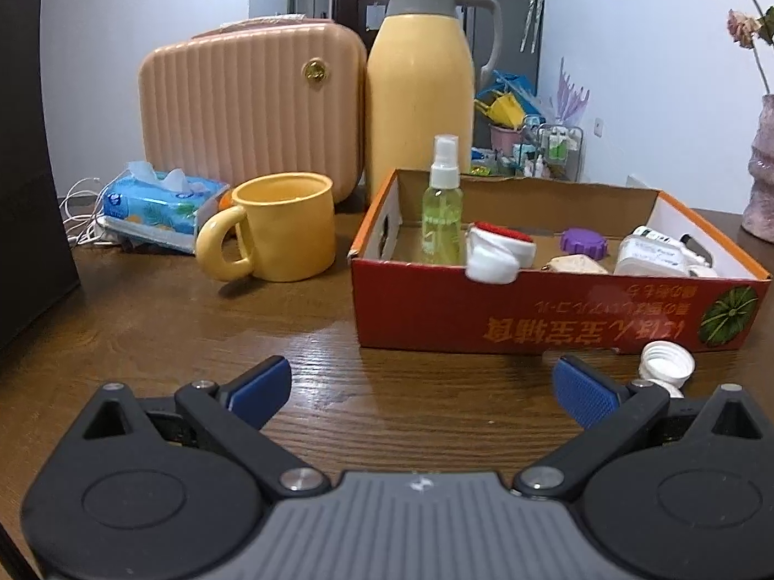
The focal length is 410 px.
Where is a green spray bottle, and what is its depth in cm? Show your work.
Pixel: (441, 200)
Opposite edges: (422, 200), (462, 200)
Apparent size = 462 - 422 = 40 px
Real size ≈ 3.1 cm
Depth = focal length · real size / apparent size = 410 · 3.1 / 40 = 31.8 cm
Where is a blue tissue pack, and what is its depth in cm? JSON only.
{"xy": [139, 210], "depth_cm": 36.5}
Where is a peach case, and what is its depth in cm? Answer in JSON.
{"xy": [233, 108], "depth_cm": 43.7}
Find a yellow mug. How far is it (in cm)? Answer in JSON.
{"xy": [282, 215], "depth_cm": 32.7}
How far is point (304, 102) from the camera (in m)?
0.440
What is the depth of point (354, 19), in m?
3.925
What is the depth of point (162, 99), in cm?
42.1
